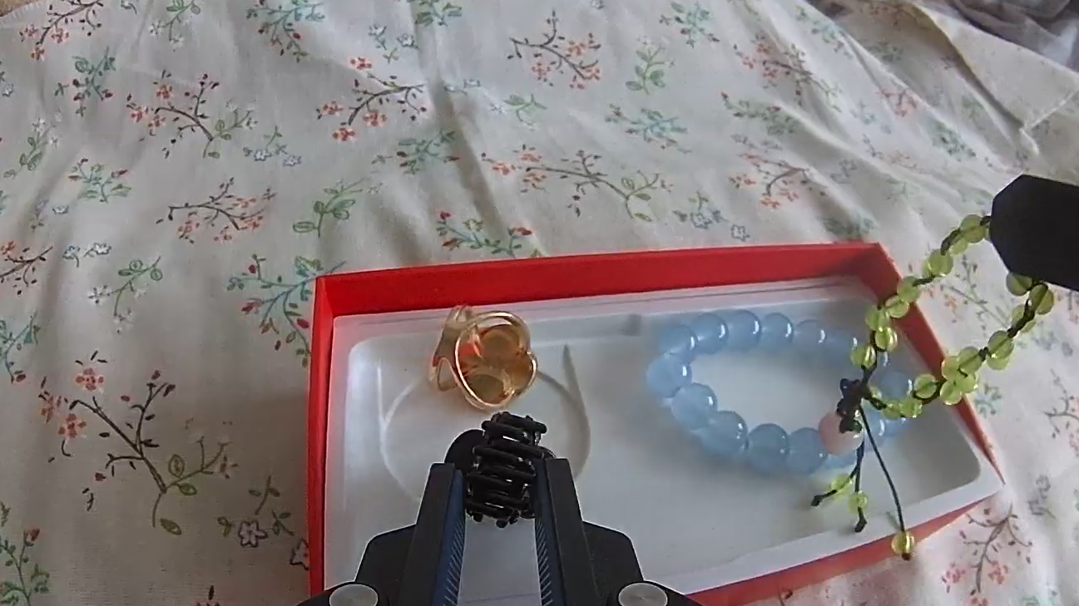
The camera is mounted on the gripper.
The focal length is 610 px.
<question>Would the jewelry located at [483, 355] make it through a 4 centimetres-wide passage?
1) Yes
2) No</question>
<answer>1</answer>
<question>Range to the floral bedspread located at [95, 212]?
1) 45.1 centimetres
2) 7.5 centimetres
3) 13.6 centimetres
4) 24.8 centimetres</question>
<answer>4</answer>
<question>Estimate the camera's range to the red box.
1) 10.1 centimetres
2) 17.1 centimetres</question>
<answer>2</answer>
<question>How far is the jewelry located at [483, 355] from where the picture was taken?
1) 54.3 centimetres
2) 15.8 centimetres
3) 8.6 centimetres
4) 29.3 centimetres</question>
<answer>2</answer>
